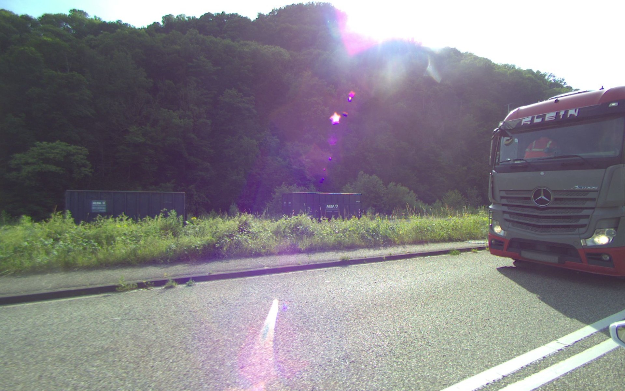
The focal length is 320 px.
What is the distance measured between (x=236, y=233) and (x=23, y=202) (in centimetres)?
6558

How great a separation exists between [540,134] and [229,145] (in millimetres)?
77456

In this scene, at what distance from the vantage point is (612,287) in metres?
5.38

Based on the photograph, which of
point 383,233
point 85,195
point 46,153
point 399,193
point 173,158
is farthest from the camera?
point 173,158

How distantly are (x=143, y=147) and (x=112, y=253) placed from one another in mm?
67217

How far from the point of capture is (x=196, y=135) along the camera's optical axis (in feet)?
252

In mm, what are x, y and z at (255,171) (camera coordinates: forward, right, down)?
(76446, -14117, -6048)

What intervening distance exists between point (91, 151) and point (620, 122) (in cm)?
8209

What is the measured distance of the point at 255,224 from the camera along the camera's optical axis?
29.2 feet

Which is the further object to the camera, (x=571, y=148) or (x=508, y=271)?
(x=571, y=148)

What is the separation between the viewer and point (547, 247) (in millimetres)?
6929

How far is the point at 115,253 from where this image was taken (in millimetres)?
6272

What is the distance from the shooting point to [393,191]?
1842 inches

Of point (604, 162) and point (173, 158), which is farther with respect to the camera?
point (173, 158)

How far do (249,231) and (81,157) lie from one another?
2549 inches

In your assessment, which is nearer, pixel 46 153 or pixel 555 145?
pixel 555 145

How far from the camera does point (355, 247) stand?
27.3 feet

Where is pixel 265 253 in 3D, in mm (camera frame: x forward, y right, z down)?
(7286, -1135, 1204)

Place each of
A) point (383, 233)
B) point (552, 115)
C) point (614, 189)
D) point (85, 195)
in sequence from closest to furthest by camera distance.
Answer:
point (614, 189), point (552, 115), point (383, 233), point (85, 195)

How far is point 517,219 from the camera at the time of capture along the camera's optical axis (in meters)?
7.54

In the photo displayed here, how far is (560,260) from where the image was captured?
7.33 meters

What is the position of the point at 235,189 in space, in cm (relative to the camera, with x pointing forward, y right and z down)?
(7274, -1791, -182)

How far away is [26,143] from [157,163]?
21.9 meters
